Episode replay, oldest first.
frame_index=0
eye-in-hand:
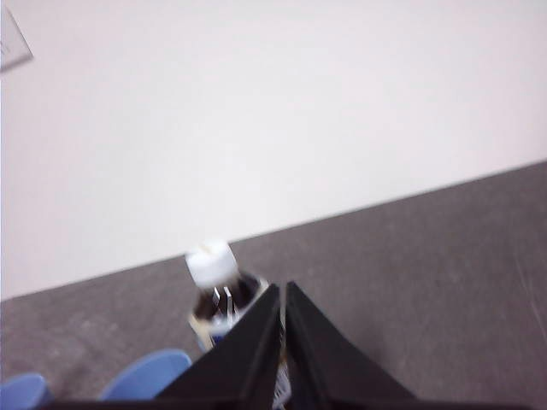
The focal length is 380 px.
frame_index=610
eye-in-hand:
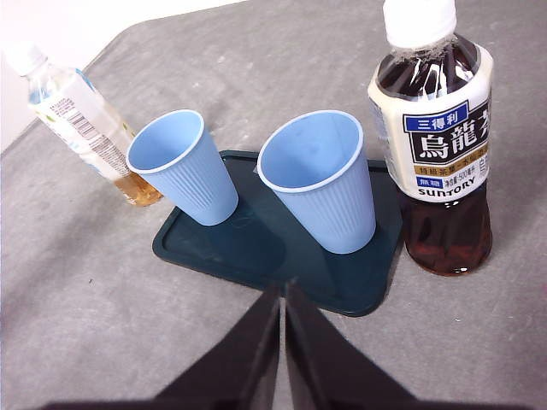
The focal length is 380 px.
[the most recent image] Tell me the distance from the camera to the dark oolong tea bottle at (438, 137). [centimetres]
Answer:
19.1 centimetres.
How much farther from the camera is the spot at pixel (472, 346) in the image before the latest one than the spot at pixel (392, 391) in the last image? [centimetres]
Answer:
30.3 centimetres.
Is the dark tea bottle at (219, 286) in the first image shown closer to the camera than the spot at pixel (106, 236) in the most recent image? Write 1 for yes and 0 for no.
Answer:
1
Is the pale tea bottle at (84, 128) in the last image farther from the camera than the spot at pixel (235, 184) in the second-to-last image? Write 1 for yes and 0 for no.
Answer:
0
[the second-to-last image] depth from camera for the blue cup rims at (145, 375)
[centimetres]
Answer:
33.7 centimetres.
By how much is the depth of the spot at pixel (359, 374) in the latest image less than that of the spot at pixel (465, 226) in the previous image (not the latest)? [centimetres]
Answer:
49.6 centimetres.
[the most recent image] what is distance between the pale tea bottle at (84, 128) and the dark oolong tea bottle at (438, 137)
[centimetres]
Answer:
33.2 centimetres.
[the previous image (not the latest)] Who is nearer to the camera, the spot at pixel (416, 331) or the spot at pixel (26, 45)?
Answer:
The spot at pixel (416, 331).
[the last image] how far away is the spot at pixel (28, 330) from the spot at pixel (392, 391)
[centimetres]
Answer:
47.0 centimetres.
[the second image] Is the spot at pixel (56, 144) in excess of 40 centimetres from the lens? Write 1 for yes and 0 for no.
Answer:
1
